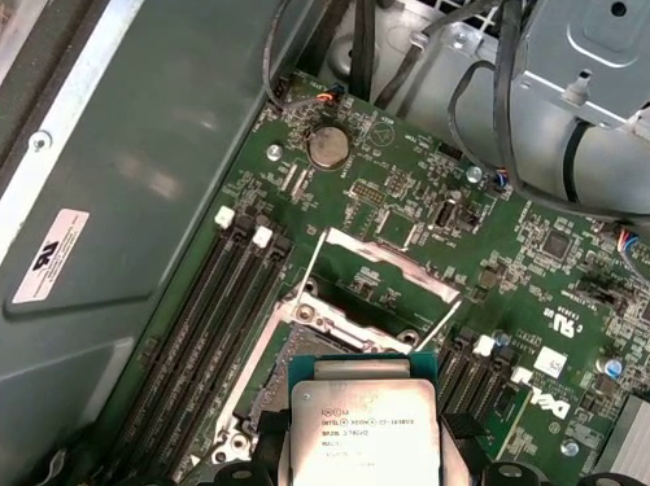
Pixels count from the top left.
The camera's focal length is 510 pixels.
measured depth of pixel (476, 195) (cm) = 25.4
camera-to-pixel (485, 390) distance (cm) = 24.6
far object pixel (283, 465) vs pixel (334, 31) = pixel (334, 31)
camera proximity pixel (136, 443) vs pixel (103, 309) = pixel (103, 309)
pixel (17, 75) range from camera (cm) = 11.2
